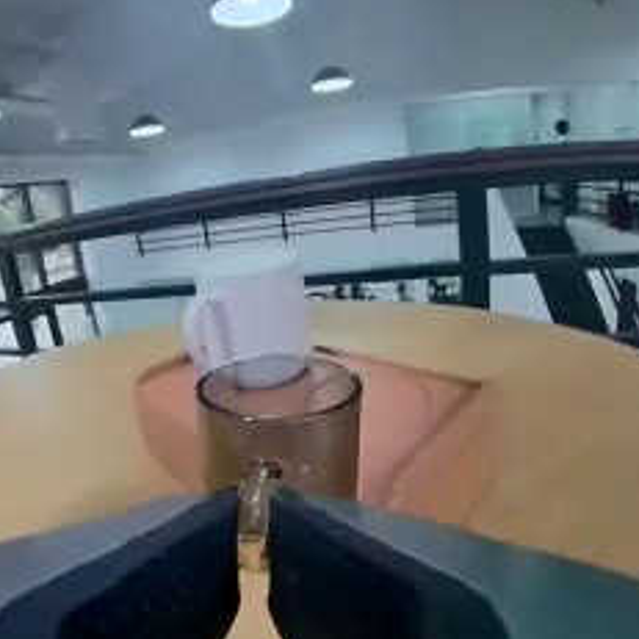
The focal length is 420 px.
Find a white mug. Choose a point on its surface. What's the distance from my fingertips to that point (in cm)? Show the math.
Where the fingertips would meet: pixel (235, 489), depth ~ 10.7 cm
White mug: pixel (255, 322), depth ~ 28.4 cm
Ahead = object depth - fingertip depth = 28.4 - 10.7 = 17.7 cm
Right of the fingertips ~ 0.3 cm
Down from the fingertips ~ -3.3 cm
Distance = sqrt(ahead**2 + right**2 + down**2) = sqrt(17.7**2 + 0.3**2 + (-3.3)**2) = 18.0 cm
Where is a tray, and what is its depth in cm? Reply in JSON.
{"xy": [452, 416], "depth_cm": 21.5}
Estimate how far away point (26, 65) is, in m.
4.23
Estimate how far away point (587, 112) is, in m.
4.92
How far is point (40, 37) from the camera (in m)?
3.86
